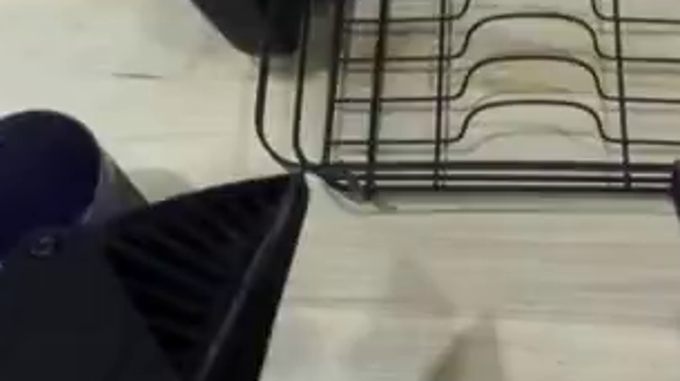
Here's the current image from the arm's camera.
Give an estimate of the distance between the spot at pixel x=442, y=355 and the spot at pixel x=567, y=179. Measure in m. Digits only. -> 0.124
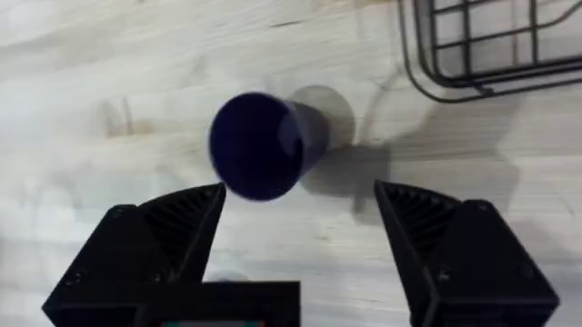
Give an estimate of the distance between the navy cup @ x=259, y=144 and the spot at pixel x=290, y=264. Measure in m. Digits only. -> 0.137
